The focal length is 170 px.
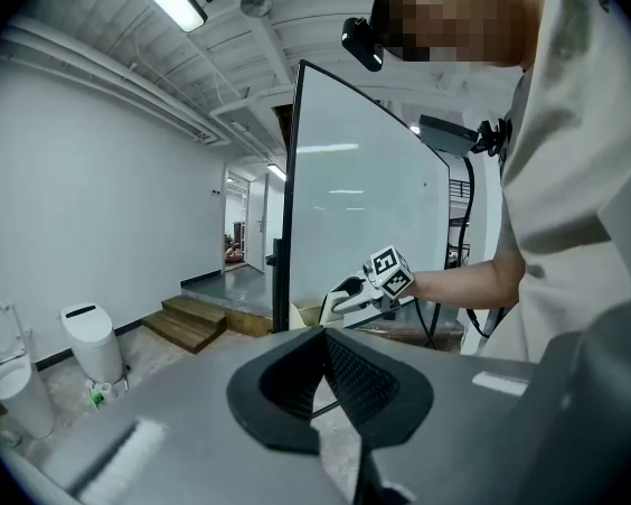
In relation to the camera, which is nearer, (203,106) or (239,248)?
(203,106)

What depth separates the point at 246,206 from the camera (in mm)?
3704

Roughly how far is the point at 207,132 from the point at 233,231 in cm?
252.7

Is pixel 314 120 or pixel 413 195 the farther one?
pixel 413 195

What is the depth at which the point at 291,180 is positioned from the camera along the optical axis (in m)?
0.40

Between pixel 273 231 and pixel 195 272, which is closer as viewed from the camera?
pixel 195 272

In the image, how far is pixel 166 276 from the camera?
1882 millimetres

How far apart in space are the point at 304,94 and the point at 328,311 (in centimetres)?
60.1

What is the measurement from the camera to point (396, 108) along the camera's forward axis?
4.504 feet

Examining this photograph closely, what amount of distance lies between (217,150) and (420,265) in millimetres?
3420

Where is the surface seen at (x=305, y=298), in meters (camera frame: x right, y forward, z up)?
(-0.027, 0.468, -0.130)

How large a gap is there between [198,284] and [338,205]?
2.75 meters

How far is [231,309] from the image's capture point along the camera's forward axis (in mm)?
1750

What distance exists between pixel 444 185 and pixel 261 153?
3.17m

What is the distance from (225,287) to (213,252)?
31.49 inches

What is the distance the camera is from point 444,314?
162.7 cm

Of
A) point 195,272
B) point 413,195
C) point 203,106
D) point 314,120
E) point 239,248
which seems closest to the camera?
point 314,120

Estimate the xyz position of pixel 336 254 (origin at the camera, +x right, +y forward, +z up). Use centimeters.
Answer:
(6.2, 50.4, -0.7)

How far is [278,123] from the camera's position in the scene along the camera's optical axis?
1967mm

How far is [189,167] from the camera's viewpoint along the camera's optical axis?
203.6 centimetres

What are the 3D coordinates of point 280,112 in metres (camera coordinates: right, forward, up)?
(-0.465, 1.759, 1.788)

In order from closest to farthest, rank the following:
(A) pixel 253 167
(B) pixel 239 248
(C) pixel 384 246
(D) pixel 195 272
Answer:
(C) pixel 384 246
(D) pixel 195 272
(A) pixel 253 167
(B) pixel 239 248

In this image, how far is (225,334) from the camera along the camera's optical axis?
170.4 centimetres
